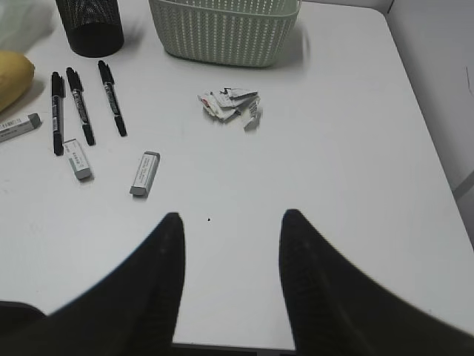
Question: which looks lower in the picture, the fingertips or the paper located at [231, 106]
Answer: In the picture, the fingertips appear lower than the paper located at [231, 106].

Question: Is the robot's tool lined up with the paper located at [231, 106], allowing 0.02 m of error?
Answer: No.

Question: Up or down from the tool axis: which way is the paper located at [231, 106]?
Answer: Move down.

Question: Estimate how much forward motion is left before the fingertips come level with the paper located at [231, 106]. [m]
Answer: I'd say 0.341 m.

